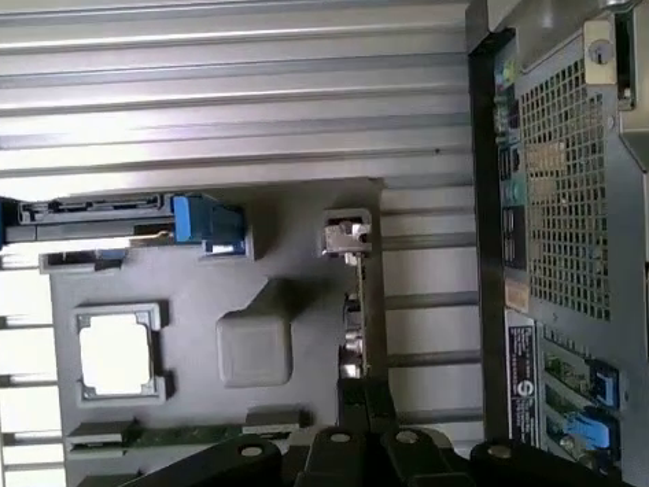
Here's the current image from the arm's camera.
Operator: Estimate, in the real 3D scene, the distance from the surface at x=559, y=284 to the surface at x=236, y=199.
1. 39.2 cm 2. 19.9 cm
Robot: 2. 19.9 cm
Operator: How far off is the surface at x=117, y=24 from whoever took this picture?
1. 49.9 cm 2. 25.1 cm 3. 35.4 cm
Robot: 3. 35.4 cm
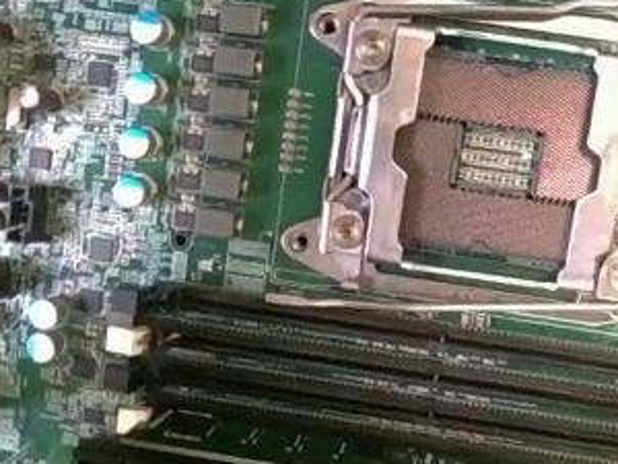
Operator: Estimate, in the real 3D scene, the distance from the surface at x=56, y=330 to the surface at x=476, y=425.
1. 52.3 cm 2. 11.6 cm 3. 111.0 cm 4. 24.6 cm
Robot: 2. 11.6 cm
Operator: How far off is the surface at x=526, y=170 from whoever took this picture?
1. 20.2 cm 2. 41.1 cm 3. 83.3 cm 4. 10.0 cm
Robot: 1. 20.2 cm
